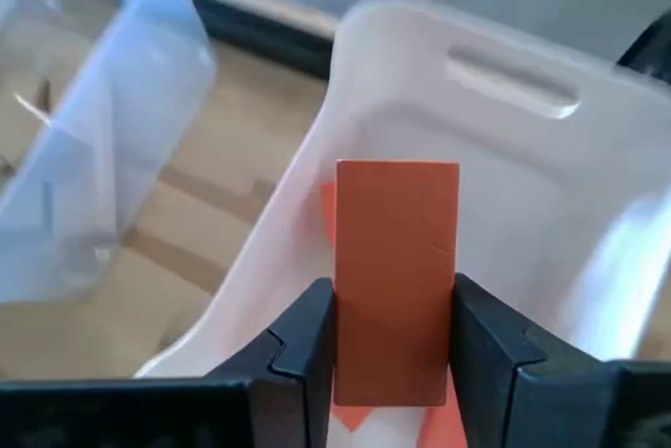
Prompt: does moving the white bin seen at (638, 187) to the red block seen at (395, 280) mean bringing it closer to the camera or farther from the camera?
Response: closer

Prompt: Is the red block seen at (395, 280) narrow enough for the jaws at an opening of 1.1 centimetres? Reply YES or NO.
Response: NO

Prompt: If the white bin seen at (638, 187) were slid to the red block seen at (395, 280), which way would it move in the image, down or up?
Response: down

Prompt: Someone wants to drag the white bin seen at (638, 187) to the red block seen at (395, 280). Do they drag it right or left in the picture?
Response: left

